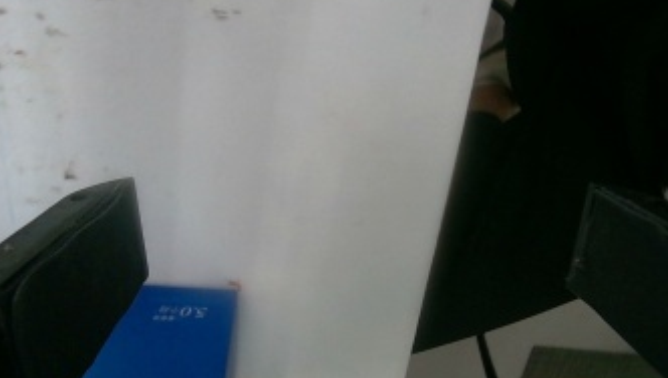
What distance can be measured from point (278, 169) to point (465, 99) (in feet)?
0.433

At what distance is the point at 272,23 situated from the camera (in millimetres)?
257

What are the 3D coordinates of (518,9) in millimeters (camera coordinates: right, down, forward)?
(218, -214, 522)

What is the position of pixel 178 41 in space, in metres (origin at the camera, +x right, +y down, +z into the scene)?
(-0.093, -0.088, 0.255)

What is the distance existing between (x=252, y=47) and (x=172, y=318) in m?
0.180

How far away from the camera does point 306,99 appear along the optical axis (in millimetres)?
277

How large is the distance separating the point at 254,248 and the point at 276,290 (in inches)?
1.56

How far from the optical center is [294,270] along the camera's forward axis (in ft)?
1.060

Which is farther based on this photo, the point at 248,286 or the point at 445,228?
the point at 445,228

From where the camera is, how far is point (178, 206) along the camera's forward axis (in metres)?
0.293

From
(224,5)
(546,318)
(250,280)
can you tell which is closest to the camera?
(224,5)

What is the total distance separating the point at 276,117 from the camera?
0.915ft

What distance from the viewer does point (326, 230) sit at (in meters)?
0.313

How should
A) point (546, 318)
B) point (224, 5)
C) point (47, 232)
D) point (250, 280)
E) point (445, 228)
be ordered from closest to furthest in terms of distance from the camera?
point (47, 232) < point (224, 5) < point (250, 280) < point (445, 228) < point (546, 318)

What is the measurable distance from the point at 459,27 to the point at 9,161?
0.298 m

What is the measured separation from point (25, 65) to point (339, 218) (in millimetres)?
219

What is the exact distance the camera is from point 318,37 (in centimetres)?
26.4

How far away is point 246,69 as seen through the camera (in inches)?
10.45

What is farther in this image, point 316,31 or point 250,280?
point 250,280

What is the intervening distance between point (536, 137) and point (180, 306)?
378 mm

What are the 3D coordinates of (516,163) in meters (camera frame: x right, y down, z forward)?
(0.186, -0.026, 0.456)

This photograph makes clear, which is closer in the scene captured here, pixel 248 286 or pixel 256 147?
pixel 256 147

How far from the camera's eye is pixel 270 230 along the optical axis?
1.011 feet
